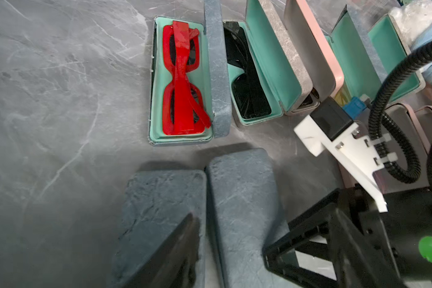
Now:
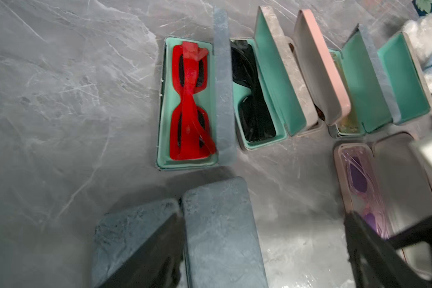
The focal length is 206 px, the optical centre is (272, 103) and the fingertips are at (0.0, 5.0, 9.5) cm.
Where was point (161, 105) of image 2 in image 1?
[153, 81]
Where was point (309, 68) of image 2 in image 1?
[301, 48]
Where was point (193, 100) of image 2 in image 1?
[186, 78]
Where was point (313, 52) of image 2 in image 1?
[304, 31]
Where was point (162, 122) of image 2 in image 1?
[154, 98]
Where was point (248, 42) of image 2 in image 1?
[239, 24]
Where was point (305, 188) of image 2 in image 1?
[302, 164]
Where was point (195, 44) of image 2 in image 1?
[186, 24]
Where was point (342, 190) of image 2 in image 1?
[341, 166]
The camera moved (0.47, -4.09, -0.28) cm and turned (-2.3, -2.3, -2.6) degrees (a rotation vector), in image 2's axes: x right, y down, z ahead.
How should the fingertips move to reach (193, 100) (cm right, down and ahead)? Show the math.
In image 1: (186, 78)
Lens distortion: small
Without the rotation = (186, 78) rotated by (2.3, 2.3, 2.6) degrees = (196, 66)
Shift in y = 66 - 100 = -34 px
Pixels from centre = 66 - 103 = -37 px
Depth = (focal length × move down - pixels from centre × move ahead) / shift = (206 × (-4.09) - (-37) × (-0.28)) / (-34) = (-842.54 - 10.36) / (-34) = -852.9 / (-34) = 25.1 cm
Right of the camera = (x - centre x) × depth / focal length = (193 - 272) × 25.1 / 206 = -9.6 cm
Down from the camera = (y - centre y) × depth / focal length = (100 - 103) × 25.1 / 206 = -0.4 cm
Offset = (right, down, depth) - fingertips = (-9.6, -0.4, 25.1) - (0.0, 5.0, 9.5) = (-9.6, -5.4, 15.6) cm
If I closed now, would that point be between the fingertips? no
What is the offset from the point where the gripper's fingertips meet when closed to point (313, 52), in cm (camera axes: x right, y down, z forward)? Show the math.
In image 1: (304, 31)
Lens distortion: small
Without the rotation = (304, 31) rotated by (2.3, 2.3, 2.6) degrees = (317, 23)
Shift in y = 23 - 52 = -29 px
Pixels from centre = 23 - 103 = -80 px
Depth = (focal length × move down - pixels from centre × move ahead) / shift = (206 × (-4.09) - (-80) × (-0.28)) / (-29) = (-842.54 - 22.4) / (-29) = -864.94 / (-29) = 29.8 cm
Right of the camera ≈ 6.0 cm
Down from the camera ≈ -7.0 cm
Offset = (right, down, depth) - fingertips = (6.0, -7.0, 29.8) - (0.0, 5.0, 9.5) = (6.0, -12.0, 20.3) cm
If I closed now, would that point be between the fingertips? no
